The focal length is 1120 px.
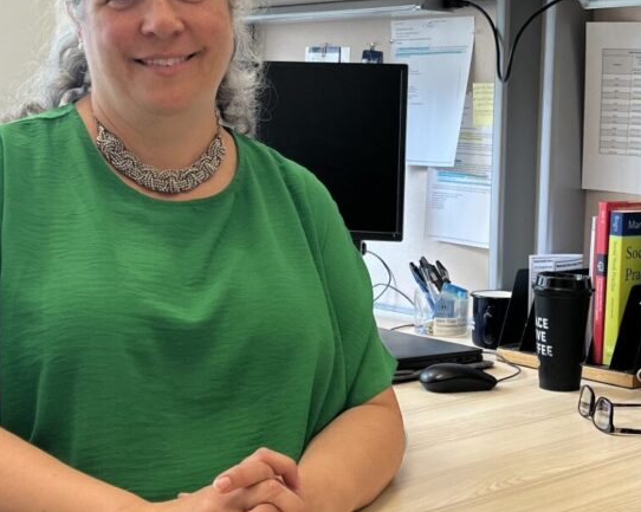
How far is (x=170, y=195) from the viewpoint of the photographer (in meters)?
1.33

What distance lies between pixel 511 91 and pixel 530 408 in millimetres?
723

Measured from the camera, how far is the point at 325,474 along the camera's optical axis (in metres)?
1.18

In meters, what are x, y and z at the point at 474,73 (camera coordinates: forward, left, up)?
(2.25, -0.31, 0.37)

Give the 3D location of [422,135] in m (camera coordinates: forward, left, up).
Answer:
(2.37, -0.22, 0.26)

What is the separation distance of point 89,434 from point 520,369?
919 mm

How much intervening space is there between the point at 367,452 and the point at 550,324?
0.60m

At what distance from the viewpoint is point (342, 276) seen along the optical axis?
140 centimetres

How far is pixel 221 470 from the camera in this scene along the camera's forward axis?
124cm

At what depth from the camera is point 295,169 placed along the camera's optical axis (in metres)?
1.46

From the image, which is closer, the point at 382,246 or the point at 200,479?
the point at 200,479

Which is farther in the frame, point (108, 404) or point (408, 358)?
point (408, 358)

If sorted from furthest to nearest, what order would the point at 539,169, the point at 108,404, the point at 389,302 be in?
1. the point at 389,302
2. the point at 539,169
3. the point at 108,404

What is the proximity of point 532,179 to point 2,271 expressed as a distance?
4.01 feet

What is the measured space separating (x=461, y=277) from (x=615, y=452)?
0.94m

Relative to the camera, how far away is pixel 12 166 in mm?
1252

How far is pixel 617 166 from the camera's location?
2044 millimetres

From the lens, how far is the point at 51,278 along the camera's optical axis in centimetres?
121

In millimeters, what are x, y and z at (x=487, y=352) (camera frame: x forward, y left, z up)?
(2026, -300, -173)

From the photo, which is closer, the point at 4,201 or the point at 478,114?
the point at 4,201

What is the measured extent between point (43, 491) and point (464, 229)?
1.37m

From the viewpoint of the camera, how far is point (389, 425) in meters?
1.34

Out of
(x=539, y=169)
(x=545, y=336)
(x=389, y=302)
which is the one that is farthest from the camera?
(x=389, y=302)
